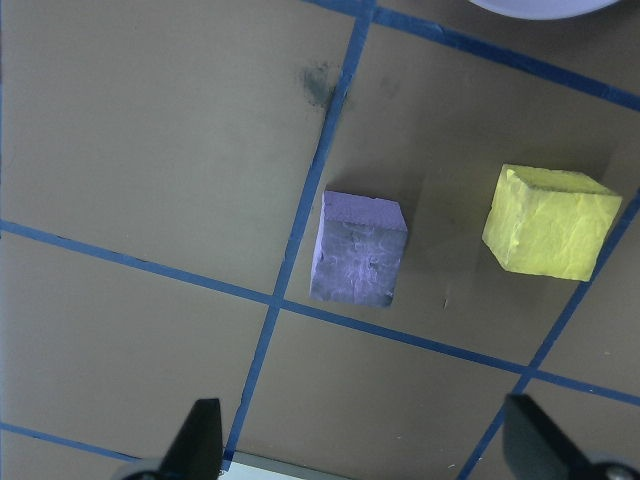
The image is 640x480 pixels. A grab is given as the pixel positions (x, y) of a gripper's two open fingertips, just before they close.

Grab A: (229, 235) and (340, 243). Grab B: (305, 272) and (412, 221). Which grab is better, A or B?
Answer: B

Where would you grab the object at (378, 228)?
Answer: [[304, 239], [409, 253]]

